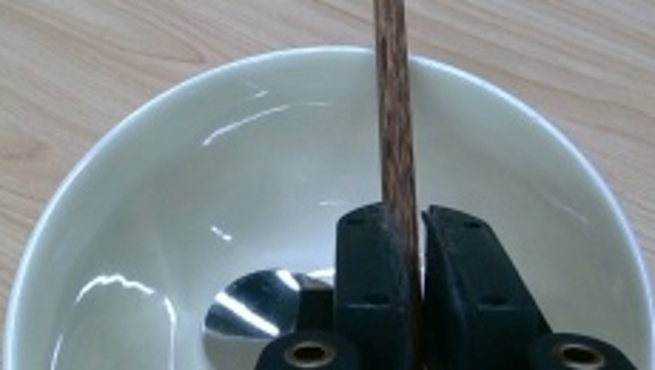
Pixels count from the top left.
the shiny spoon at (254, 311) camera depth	17 cm
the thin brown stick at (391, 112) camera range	12 cm
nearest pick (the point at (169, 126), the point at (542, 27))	The point at (169, 126)
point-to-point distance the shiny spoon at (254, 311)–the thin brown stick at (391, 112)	7 cm
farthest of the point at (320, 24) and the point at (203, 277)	The point at (320, 24)
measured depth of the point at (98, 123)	23 cm
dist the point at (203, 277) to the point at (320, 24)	13 cm
